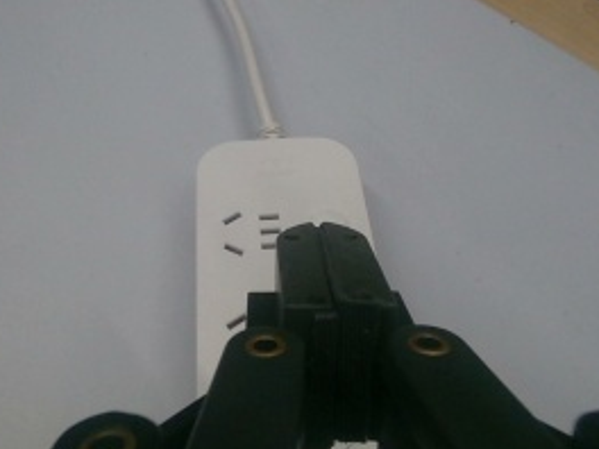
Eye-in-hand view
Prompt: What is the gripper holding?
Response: The gripper's jaws are closed and do not appear to be holding anything.

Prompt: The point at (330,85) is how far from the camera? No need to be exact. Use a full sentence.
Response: The distance between the camera and the point at (330,85) comes out to 27 cm.

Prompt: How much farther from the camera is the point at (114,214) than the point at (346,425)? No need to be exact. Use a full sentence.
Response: The camera's distance to the point at (114,214) is greater than its distance to the point at (346,425) by 14 cm.

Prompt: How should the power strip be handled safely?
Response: Hold it by its outer casing, keep metal out of the sockets, and avoid pulling on the cord.

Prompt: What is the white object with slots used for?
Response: It is used to plug in several electrical devices from one power source.

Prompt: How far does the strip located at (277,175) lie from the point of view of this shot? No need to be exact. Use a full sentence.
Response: From where the picture was taken, the strip located at (277,175) is about 20 cm away.

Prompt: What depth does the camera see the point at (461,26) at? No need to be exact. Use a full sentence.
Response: The point at (461,26) sits 31 cm from the camera.

